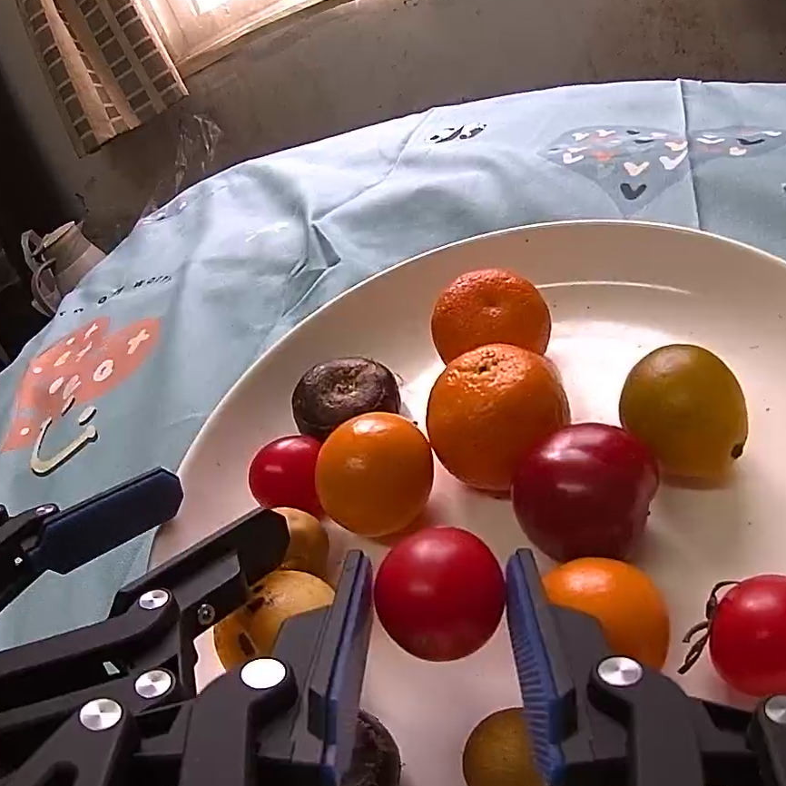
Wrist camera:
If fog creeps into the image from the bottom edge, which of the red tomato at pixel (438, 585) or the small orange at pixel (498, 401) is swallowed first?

the red tomato

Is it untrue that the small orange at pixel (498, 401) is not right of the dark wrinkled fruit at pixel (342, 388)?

yes

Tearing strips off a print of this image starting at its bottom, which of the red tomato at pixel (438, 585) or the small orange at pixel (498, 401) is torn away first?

the red tomato

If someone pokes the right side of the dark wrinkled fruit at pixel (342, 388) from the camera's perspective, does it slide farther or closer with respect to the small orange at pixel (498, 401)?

farther

